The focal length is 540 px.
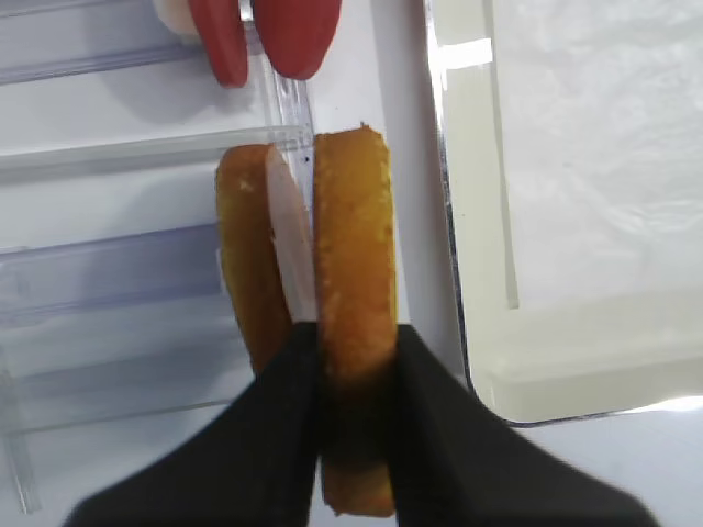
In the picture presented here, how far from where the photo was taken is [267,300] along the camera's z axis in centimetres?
16.7

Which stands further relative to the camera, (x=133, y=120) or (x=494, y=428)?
(x=133, y=120)

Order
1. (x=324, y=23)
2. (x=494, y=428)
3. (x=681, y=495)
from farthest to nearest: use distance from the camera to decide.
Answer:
(x=681, y=495)
(x=324, y=23)
(x=494, y=428)

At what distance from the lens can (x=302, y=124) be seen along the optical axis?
25.7 centimetres

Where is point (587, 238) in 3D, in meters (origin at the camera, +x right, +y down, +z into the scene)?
(0.116, 0.000, 0.267)

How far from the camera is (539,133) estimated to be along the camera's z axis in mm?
258

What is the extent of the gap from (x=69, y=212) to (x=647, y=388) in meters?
0.303

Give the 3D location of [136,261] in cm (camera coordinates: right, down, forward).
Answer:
(-10.6, 1.1, 26.5)

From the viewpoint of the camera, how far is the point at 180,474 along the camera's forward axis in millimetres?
63

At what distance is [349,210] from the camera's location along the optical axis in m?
0.101

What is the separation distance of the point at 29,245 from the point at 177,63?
0.373 ft

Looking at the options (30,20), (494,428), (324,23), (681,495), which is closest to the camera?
(494,428)

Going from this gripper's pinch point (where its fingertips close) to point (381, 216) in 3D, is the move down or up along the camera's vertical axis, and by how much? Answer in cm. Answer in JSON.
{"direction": "up", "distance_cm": 3.2}

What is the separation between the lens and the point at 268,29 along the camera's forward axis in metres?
0.197

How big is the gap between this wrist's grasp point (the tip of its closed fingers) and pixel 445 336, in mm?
164

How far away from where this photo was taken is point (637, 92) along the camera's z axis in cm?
25.5

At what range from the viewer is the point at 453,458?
2.62 inches

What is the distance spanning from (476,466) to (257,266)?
0.367 ft

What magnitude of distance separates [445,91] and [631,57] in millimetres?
87

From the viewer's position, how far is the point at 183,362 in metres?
0.275

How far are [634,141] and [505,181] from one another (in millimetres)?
63

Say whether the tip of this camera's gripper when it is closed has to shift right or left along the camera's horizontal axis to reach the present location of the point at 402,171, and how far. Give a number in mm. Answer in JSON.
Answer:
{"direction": "right", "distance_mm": 23}

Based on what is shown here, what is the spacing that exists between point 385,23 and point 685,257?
187 mm

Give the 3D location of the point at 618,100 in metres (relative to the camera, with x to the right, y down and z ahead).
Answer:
(0.126, -0.065, 0.256)

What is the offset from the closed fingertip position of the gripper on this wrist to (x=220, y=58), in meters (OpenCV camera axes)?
(-0.046, -0.090, 0.064)

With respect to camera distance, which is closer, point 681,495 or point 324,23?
point 324,23

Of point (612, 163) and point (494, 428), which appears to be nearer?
point (494, 428)
